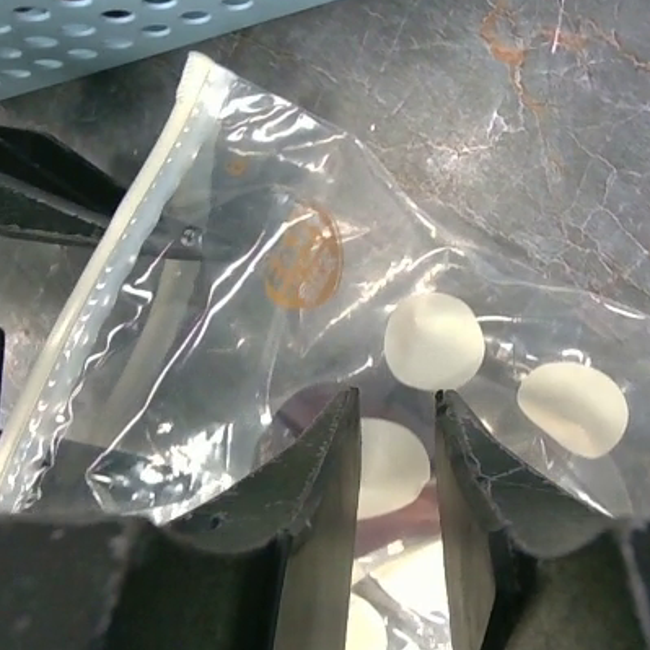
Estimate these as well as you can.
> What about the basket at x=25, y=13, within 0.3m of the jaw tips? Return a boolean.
true
